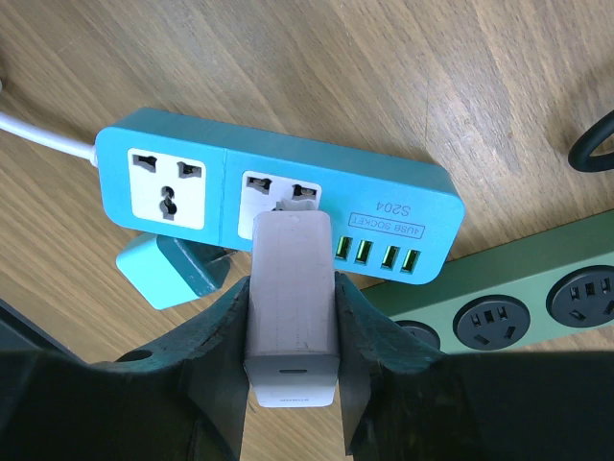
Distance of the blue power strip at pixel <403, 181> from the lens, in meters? 0.155
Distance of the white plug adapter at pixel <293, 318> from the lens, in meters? 0.115
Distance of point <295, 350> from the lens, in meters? 0.108
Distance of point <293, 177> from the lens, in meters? 0.156
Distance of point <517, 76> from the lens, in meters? 0.155
